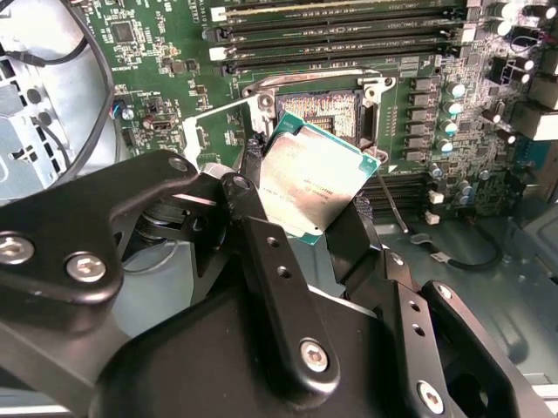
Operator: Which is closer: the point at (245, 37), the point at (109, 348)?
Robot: the point at (109, 348)
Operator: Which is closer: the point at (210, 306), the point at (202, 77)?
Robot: the point at (210, 306)
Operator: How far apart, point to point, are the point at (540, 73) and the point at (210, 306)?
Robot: 10.2 inches
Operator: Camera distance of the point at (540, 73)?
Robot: 8.7 inches
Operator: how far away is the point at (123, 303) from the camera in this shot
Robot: 9.7 inches
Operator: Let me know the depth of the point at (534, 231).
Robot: 9.1 inches
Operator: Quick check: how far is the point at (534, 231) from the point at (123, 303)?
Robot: 11.4 inches
